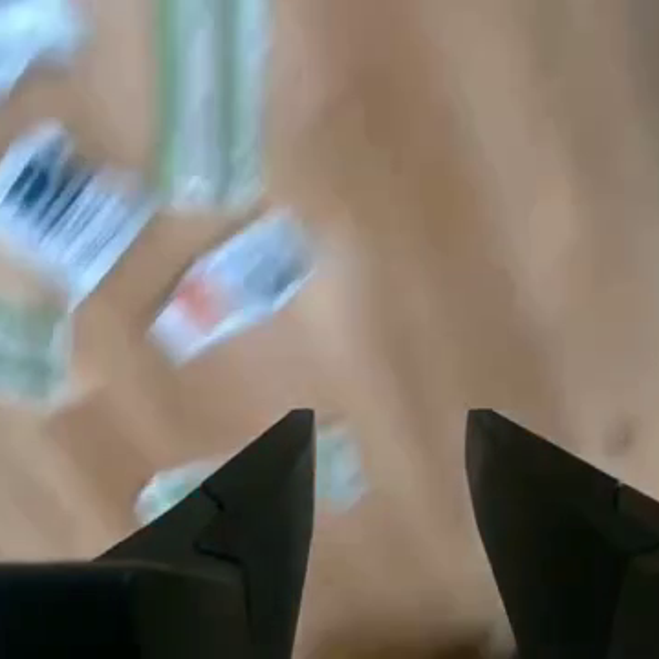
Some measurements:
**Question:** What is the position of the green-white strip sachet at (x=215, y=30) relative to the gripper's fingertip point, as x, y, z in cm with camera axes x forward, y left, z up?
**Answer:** (7.5, 5.1, 11.3)

